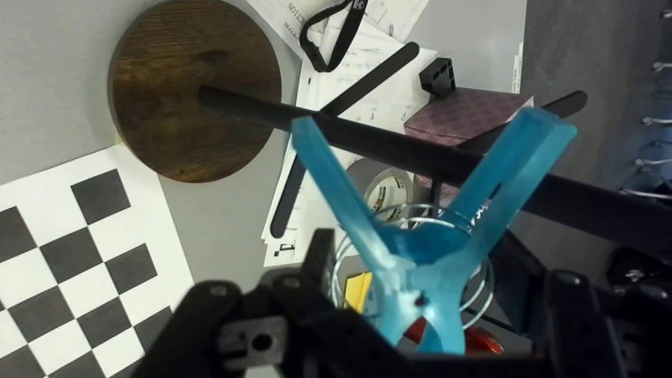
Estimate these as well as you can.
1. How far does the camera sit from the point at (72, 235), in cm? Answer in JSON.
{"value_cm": 38.5}
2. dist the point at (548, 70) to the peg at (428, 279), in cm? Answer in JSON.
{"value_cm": 266.7}
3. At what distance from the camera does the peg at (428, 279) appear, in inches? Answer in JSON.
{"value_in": 5.8}
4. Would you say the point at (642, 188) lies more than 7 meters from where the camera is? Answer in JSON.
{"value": false}
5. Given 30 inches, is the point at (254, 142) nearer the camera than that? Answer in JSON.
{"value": true}
